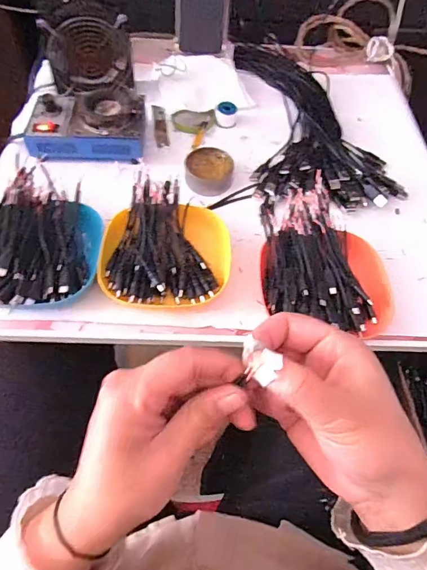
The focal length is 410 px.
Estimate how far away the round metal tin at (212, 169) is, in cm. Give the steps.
Edges: (184, 170), (234, 170)
Real size ≈ 6.5 cm
Size in pixels = 234 − 184 = 50 px
Depth = focal length × real size / size in pixels = 410 × 6.5 / 50 = 53.3 cm
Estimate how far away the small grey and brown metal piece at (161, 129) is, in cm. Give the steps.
Edges: (157, 105), (162, 147)
Real size ≈ 6.3 cm
Size in pixels = √((162 − 157)² + (147 − 105)²) = 42 px
Depth = focal length × real size / size in pixels = 410 × 6.3 / 42 = 61.5 cm
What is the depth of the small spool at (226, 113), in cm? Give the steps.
Edges: (226, 101), (226, 128)
Real size ≈ 4.0 cm
Size in pixels = 128 − 101 = 27 px
Depth = focal length × real size / size in pixels = 410 × 4.0 / 27 = 60.7 cm
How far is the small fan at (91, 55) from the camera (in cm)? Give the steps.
Edges: (44, 53), (131, 53)
Real size ≈ 12.5 cm
Size in pixels = 131 − 44 = 87 px
Depth = focal length × real size / size in pixels = 410 × 12.5 / 87 = 58.9 cm
